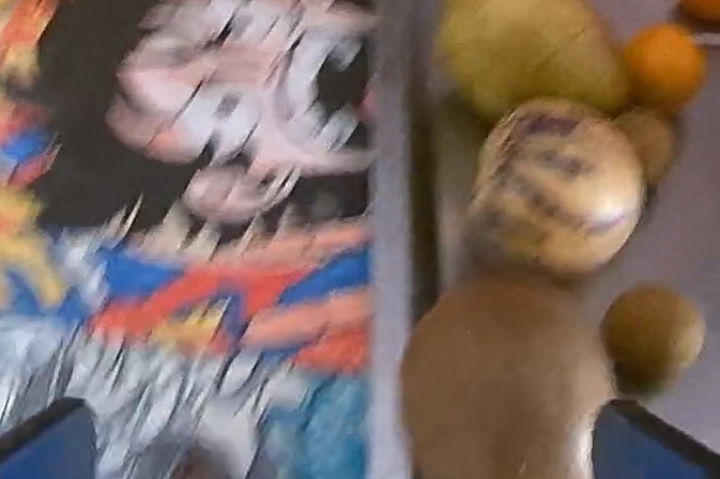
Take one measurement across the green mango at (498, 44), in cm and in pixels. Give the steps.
Actual span: about 5.9 cm
Edge pixels: (436, 50), (605, 35)
Span in the image = sqrt((605 - 436)^2 + (50 - 35)^2) = 170 px
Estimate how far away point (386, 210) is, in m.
0.248
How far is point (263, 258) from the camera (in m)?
0.249
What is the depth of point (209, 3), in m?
0.323
